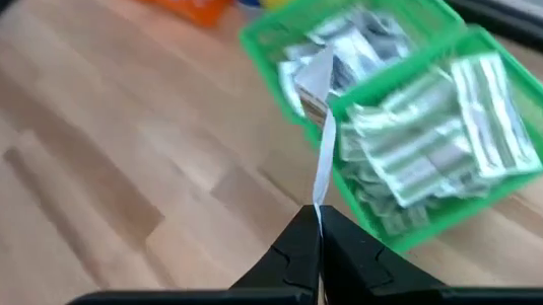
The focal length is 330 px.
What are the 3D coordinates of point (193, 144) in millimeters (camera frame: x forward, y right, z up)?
(336, -78, 8)

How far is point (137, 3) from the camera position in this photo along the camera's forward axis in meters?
0.439

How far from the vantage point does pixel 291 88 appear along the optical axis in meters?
0.273

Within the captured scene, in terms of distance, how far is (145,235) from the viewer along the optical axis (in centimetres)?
31.4

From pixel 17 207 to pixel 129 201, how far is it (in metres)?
0.141

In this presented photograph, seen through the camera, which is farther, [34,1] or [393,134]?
[34,1]

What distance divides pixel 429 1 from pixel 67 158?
394mm

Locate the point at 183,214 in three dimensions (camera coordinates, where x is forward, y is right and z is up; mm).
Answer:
(311, -82, -58)

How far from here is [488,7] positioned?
0.283 m

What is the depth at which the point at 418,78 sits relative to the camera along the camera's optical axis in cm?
24.3

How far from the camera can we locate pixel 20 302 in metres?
0.325

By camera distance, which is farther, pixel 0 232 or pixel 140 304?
pixel 0 232

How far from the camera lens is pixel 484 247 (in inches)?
9.10

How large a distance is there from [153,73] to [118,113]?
0.200ft

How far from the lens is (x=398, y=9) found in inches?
11.75

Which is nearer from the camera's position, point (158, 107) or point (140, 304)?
point (140, 304)

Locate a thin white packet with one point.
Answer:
[324, 166]

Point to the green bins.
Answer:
[416,131]

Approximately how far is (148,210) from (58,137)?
0.162 m
